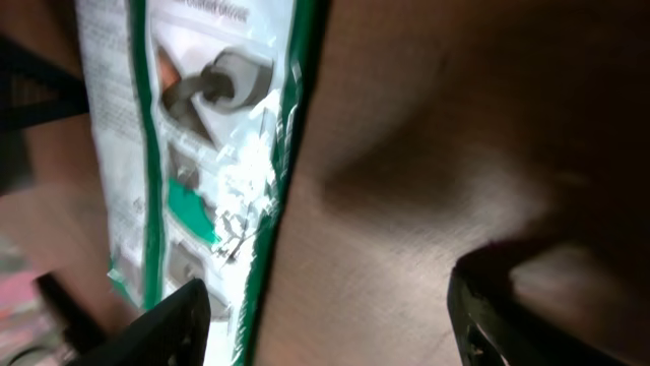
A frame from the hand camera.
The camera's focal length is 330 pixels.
To be in line with the long green-and-white package seen at (195, 61), the fingertips should slide 4.3 cm to the left.
Relative to the camera, the long green-and-white package seen at (195, 61) sits at a depth of 11.2 cm.
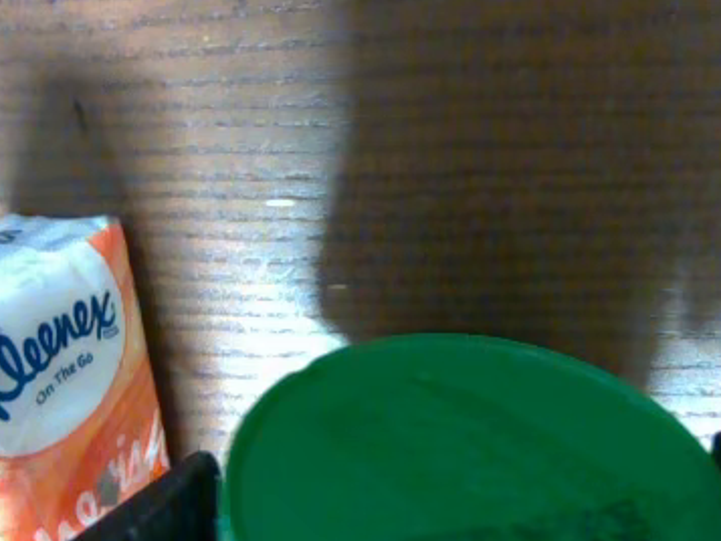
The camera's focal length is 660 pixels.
To be in line with the green plastic lid seen at (467, 487), the fingertips should slide 0.2 cm to the right.
Relative to the camera, the green plastic lid seen at (467, 487) sits at a depth of 7.3 cm.
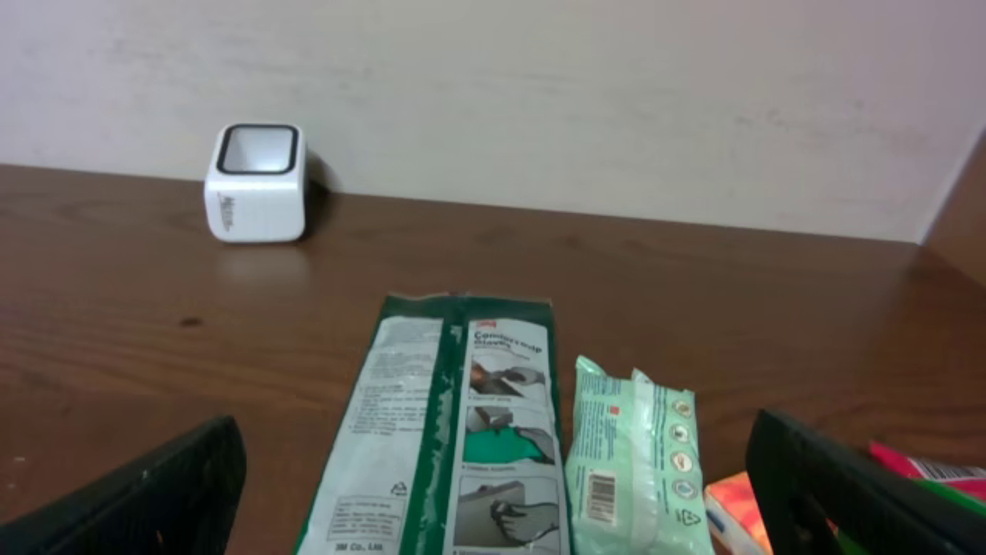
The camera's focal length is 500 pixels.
To be in line with the pale green packet seen at (632, 467), the fingertips should slide 7.9 cm to the right.
Relative to the camera, the long green-and-white package seen at (442, 484) sits at a depth of 25.9 cm.
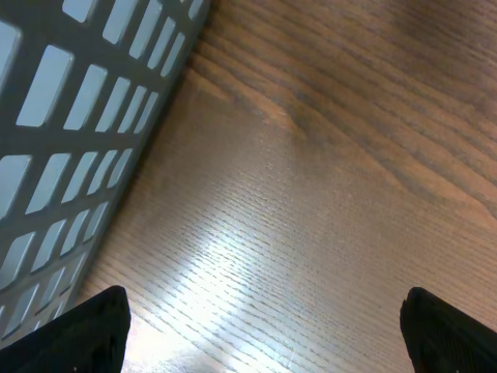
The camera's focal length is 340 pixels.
To be in line with the grey plastic basket seen at (5, 151), the fingertips should slide 7.6 cm to the left.
Relative to the camera, the grey plastic basket seen at (5, 151) sits at a depth of 9.9 cm.
